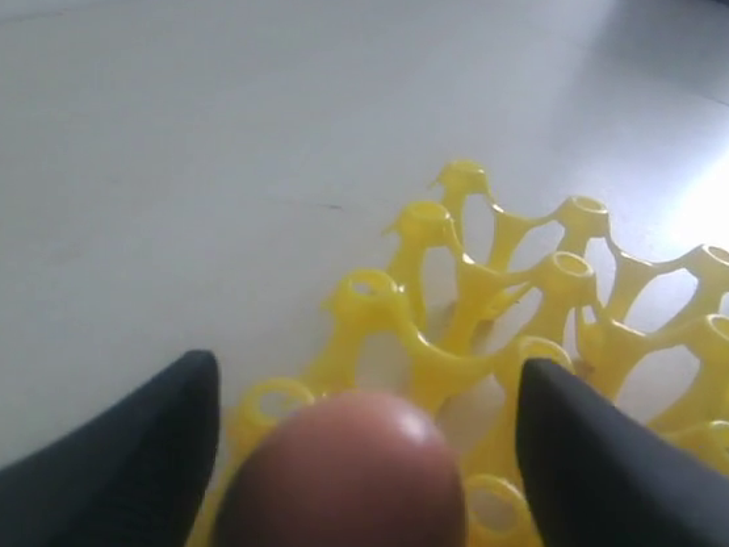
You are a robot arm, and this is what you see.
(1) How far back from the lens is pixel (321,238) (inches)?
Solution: 10.6 inches
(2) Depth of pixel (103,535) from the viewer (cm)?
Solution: 6.5 centimetres
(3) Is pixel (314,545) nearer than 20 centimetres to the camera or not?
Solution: Yes
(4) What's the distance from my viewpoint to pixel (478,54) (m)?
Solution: 0.503 metres
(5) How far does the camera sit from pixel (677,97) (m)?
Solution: 0.524 metres
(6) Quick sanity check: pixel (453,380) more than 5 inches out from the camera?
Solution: Yes
